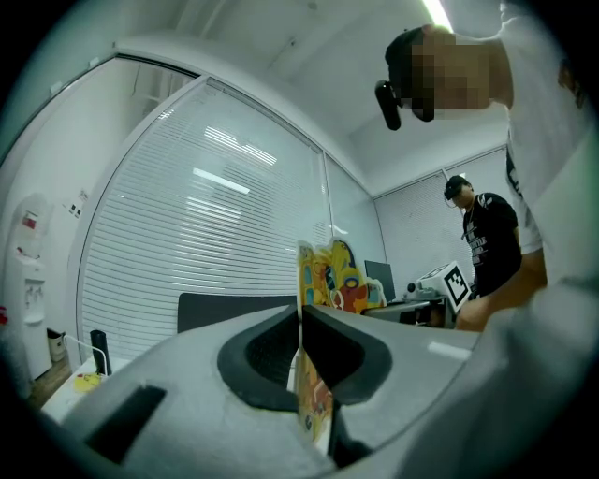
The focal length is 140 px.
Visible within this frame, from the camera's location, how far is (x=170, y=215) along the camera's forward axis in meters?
0.408

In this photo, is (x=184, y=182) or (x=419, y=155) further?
(x=419, y=155)

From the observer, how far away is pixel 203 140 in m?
0.540

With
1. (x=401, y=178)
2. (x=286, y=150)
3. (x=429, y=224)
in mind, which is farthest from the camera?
(x=401, y=178)

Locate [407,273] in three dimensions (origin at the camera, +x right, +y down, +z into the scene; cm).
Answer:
(141.9, 47.7, 156.4)

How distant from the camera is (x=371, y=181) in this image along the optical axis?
2193 millimetres

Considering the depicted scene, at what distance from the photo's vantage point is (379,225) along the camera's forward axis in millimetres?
2005

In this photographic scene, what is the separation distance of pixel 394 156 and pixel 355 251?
191.4 cm

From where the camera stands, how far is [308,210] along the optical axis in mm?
933

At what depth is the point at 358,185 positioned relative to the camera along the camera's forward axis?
1855 millimetres

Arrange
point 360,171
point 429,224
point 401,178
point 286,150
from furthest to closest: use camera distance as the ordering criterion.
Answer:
1. point 360,171
2. point 401,178
3. point 429,224
4. point 286,150

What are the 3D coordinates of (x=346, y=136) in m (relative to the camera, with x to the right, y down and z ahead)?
(0.902, -1.944, 2.291)

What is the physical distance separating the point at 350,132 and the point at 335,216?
100.25 inches

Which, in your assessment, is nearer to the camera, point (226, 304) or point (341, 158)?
point (226, 304)

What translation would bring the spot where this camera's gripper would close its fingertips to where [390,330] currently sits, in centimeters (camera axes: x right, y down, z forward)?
(4.0, -0.4, -5.1)

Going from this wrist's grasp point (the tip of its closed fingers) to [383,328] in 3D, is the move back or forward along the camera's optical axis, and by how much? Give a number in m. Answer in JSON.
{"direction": "back", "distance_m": 0.048}

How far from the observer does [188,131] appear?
0.488 m

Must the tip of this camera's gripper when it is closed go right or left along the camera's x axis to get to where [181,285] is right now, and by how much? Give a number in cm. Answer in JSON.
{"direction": "left", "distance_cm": 40.9}

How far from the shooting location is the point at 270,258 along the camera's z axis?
64.8 cm

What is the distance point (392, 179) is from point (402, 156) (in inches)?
17.01

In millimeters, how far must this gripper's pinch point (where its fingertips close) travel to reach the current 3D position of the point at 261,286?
526

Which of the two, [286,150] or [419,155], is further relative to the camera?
[419,155]

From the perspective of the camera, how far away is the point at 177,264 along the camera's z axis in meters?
0.393

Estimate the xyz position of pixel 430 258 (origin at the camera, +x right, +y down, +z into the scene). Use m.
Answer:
(1.619, 0.265, 1.377)

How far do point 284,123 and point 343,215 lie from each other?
99.2 centimetres

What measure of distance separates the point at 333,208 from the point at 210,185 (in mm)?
933

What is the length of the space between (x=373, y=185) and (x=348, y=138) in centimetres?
107.0
